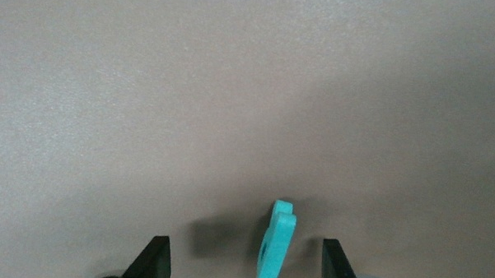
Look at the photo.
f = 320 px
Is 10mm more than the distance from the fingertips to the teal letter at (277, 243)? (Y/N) N
